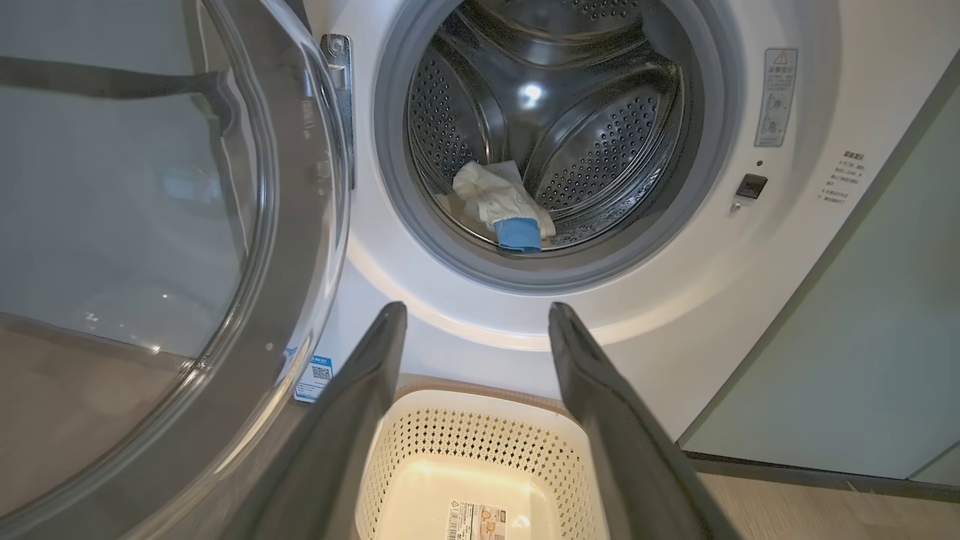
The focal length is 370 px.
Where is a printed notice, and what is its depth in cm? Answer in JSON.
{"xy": [781, 57], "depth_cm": 27.7}
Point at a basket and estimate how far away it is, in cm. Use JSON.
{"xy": [478, 473], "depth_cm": 54.8}
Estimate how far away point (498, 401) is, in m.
0.508
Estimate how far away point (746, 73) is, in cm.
28.8
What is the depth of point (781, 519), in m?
0.557
